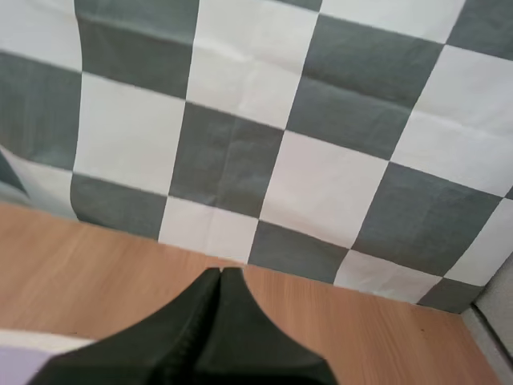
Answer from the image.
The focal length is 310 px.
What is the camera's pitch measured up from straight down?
Around 60 degrees
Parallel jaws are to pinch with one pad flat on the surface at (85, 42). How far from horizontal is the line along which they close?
Around 3 degrees
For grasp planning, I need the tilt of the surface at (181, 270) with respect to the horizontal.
Around 0 degrees
